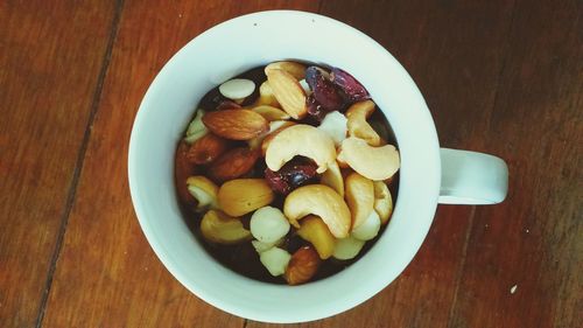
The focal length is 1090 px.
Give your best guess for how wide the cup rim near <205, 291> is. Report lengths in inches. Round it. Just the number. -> 4
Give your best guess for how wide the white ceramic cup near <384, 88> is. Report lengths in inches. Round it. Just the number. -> 4
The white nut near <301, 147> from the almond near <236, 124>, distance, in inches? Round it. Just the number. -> 1
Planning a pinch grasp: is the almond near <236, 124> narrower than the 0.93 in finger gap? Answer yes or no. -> yes
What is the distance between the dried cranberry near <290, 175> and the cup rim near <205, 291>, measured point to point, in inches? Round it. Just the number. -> 2
